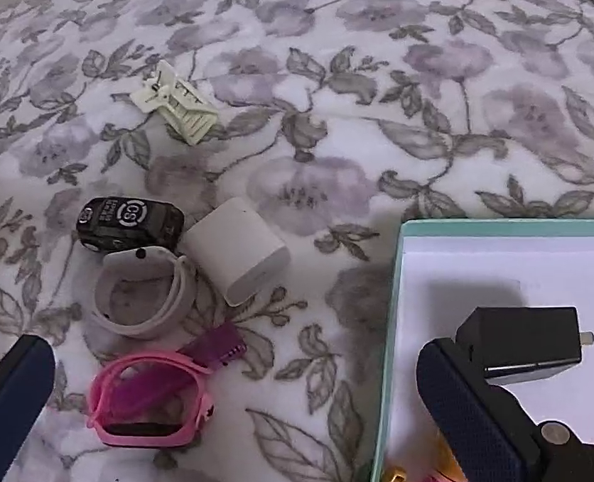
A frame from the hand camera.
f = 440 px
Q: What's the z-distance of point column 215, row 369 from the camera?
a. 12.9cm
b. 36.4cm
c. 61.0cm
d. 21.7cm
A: d. 21.7cm
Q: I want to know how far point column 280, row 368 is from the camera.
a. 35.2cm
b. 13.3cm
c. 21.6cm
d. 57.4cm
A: c. 21.6cm
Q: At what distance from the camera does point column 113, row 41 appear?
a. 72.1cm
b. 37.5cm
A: b. 37.5cm
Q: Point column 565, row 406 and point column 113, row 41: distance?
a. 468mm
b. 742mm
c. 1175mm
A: a. 468mm
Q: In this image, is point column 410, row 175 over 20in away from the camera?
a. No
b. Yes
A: a. No
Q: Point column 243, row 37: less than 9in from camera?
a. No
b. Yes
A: a. No
